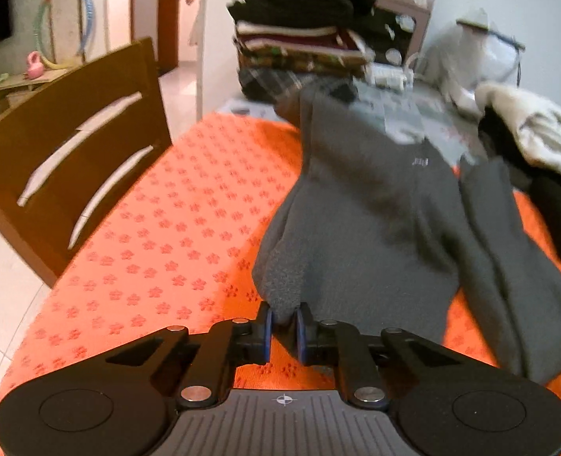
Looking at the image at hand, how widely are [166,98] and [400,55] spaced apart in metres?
2.135

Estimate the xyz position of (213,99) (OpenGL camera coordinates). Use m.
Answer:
(-0.299, 0.576, -1.206)

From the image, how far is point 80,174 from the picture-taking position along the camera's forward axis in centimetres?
36.8

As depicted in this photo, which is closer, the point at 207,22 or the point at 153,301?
the point at 153,301

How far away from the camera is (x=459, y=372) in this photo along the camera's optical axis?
0.198 ft

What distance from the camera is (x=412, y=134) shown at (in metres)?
0.509

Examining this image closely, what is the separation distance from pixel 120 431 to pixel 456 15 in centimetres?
123.2

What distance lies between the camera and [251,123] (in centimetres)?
43.0

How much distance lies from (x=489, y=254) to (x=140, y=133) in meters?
0.571

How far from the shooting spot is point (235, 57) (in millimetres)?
1058

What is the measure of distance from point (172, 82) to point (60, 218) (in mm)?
2792

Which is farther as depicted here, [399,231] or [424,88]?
[424,88]

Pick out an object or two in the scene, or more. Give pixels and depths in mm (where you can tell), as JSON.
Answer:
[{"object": "dark grey long-sleeved shirt", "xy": [375, 216]}, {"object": "wooden chair", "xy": [71, 168], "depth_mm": 349}, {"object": "orange flower-patterned tablecloth", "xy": [162, 239], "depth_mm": 253}]

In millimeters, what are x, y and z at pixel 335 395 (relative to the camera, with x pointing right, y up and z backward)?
(12, -38, -59)

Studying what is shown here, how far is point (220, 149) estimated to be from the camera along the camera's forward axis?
1.207 ft

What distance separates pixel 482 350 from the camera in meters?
0.210

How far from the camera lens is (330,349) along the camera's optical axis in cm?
9.2

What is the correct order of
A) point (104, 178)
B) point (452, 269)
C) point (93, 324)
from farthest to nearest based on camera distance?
point (104, 178) → point (452, 269) → point (93, 324)
